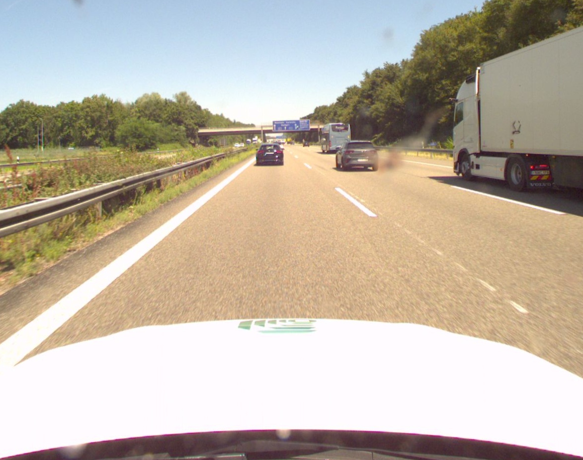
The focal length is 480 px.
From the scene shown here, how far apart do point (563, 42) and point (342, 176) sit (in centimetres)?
1064

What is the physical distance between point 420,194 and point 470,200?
1.70 meters

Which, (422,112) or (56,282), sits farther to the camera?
(422,112)

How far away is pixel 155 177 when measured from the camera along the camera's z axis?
13284mm

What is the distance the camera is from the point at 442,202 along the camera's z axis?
465 inches

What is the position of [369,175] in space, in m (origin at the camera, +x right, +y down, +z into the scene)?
(3.39, -2.45, 21.53)

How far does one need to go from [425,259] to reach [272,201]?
6.32 m

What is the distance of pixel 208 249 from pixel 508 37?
35.3m

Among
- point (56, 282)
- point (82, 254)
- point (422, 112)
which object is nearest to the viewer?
point (56, 282)

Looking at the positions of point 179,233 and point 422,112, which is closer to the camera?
point 179,233

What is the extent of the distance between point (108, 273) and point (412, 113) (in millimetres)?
64405

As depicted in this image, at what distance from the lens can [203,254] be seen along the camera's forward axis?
22.1 feet

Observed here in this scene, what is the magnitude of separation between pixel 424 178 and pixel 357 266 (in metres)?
14.1

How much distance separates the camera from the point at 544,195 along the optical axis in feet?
42.4

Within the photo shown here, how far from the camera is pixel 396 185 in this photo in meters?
16.4

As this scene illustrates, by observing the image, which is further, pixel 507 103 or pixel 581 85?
pixel 507 103

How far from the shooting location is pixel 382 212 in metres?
10.4

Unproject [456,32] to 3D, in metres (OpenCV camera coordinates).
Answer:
(17.19, -20.33, 48.41)

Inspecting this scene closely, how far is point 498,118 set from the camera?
48.2 feet

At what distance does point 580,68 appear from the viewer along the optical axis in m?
10.6

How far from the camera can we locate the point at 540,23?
3267 cm

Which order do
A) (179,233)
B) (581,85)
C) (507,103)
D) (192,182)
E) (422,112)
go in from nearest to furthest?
(179,233) < (581,85) < (507,103) < (192,182) < (422,112)

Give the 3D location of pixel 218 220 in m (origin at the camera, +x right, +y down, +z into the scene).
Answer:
(-1.45, -0.21, 9.55)
